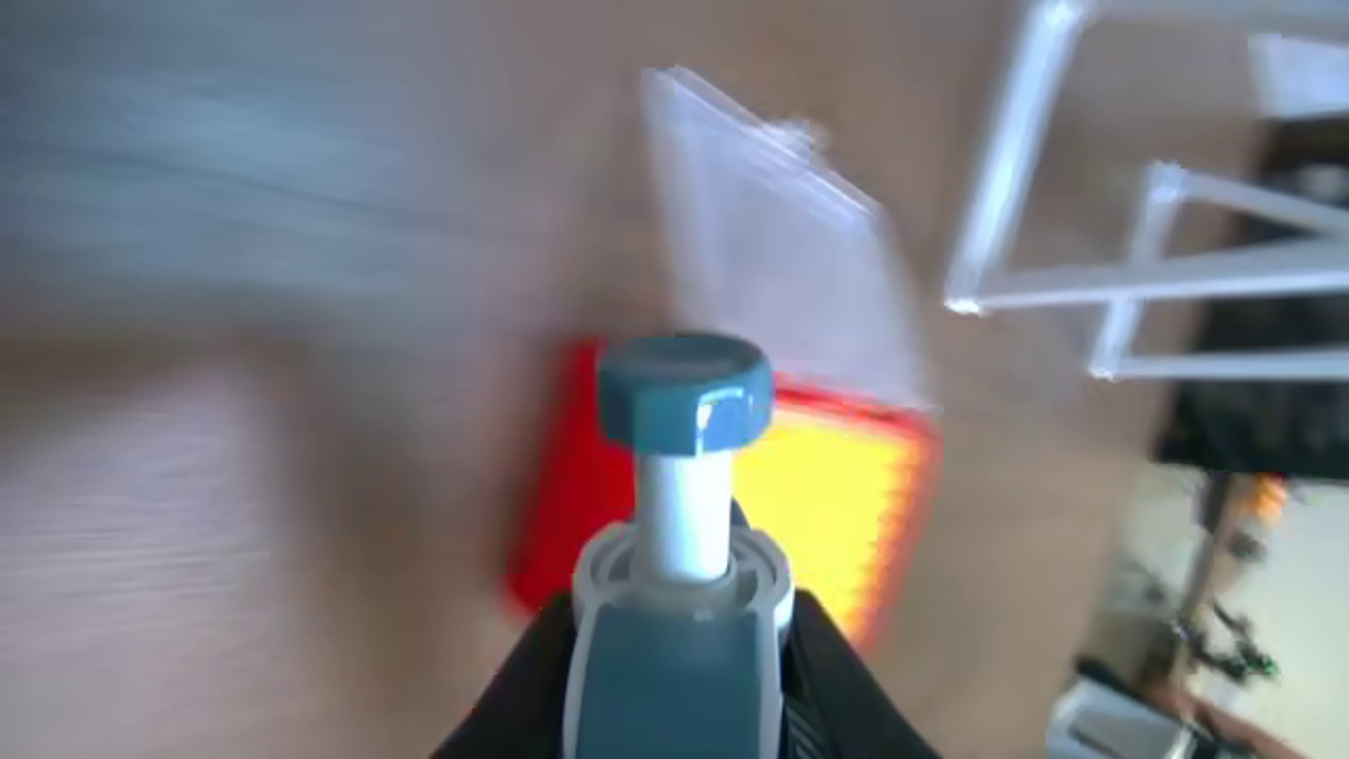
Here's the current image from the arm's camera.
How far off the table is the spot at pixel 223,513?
Relative to the table, the height of the spot at pixel 223,513 is 0.0 inches.
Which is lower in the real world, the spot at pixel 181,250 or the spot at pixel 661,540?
Of the spot at pixel 181,250 and the spot at pixel 661,540, the spot at pixel 181,250 is lower.
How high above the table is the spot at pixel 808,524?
Measured up from the table, the spot at pixel 808,524 is at 2.2 inches.
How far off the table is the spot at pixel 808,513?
The spot at pixel 808,513 is 2.2 inches above the table.
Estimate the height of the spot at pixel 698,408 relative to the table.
Relative to the table, the height of the spot at pixel 698,408 is 4.7 inches.
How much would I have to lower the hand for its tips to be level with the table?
The tool tip's height over the table is 4.1 inches.
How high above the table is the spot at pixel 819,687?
Measured up from the table, the spot at pixel 819,687 is at 5.3 inches.
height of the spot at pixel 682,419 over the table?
Measured up from the table, the spot at pixel 682,419 is at 4.7 inches.
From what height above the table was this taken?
The camera is 6.3 inches above the table.
